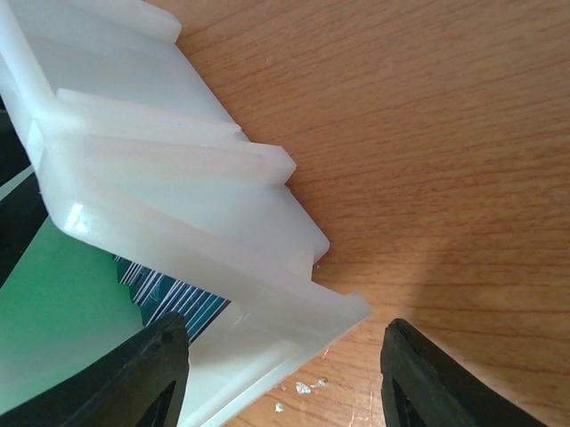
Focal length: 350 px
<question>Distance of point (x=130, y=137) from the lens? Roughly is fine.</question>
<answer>8 centimeters</answer>
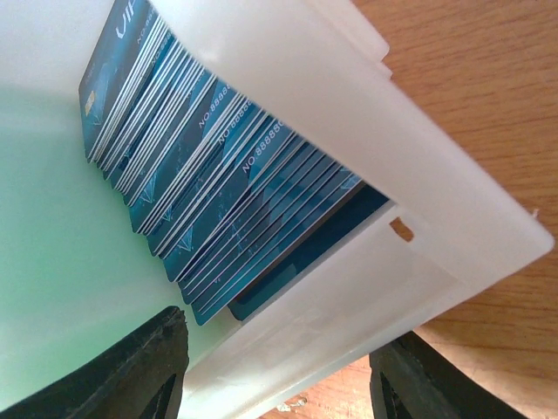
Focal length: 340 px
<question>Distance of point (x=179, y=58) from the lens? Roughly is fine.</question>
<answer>11 centimeters</answer>
